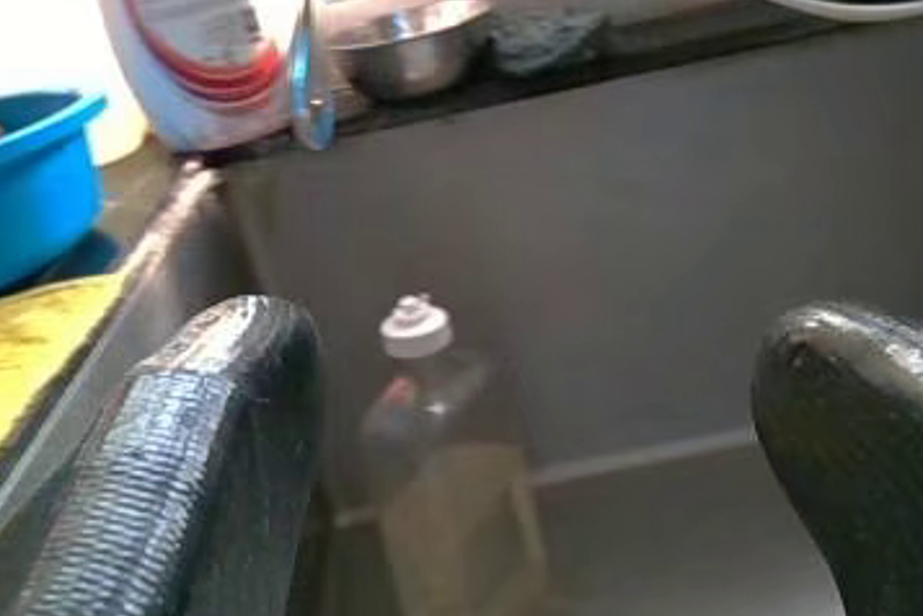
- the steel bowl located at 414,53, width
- 7.3 cm
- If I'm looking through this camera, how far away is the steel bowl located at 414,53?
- 49.8 cm
